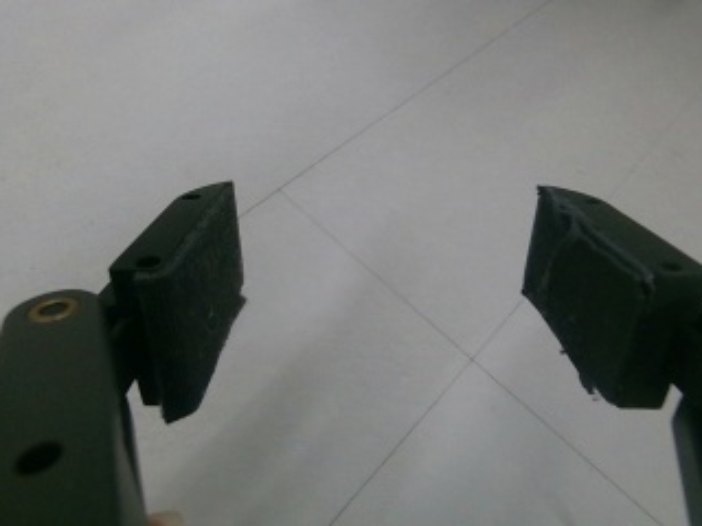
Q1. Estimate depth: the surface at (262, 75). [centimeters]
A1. The surface at (262, 75) sits about 21.1 cm away.

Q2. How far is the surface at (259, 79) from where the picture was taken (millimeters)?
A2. I'd estimate 210 mm.

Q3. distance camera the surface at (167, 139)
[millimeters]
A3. Its depth is about 188 mm.

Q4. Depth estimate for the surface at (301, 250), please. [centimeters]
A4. Depth: 16.8 cm.

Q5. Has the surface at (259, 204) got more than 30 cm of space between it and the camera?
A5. No

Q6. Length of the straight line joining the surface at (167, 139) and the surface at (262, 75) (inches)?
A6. Around 2.1 in, point to point.

